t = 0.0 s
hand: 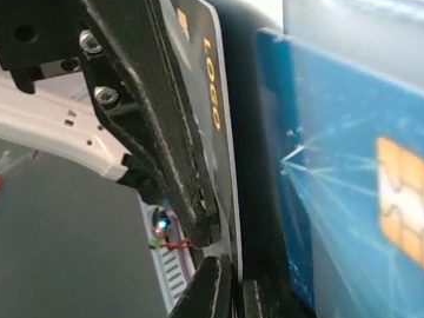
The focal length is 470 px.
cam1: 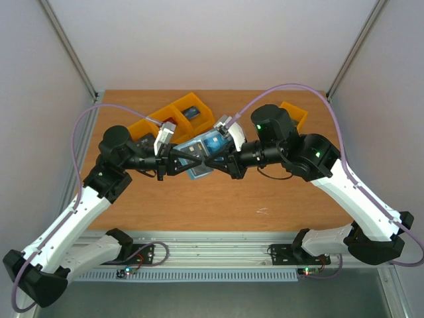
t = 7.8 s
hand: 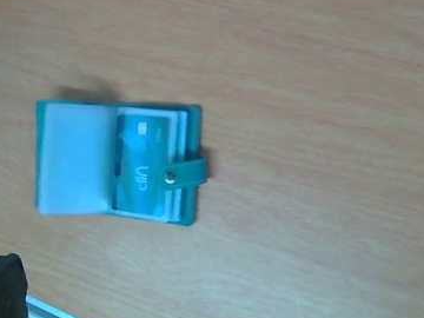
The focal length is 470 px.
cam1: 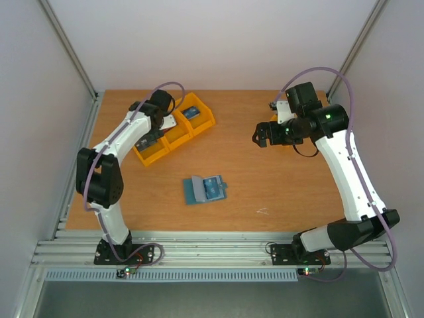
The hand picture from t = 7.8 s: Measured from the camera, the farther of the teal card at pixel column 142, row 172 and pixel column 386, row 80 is the teal card at pixel column 142, row 172.
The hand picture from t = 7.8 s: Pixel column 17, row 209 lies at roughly 0.477 metres from the camera.
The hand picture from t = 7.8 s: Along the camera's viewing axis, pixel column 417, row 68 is 0.343 metres out.
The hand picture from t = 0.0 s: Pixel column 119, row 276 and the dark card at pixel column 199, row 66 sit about 0.559 metres from each other.
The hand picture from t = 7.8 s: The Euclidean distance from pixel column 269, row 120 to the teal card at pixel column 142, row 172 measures 0.120 metres.
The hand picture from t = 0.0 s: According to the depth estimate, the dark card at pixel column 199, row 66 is 0.088 metres from the camera.
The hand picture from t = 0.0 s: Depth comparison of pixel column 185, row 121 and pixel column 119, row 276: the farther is pixel column 119, row 276.
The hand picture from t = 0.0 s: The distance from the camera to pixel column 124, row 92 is 0.141 metres.
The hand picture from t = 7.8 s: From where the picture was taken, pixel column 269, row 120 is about 0.385 metres away.
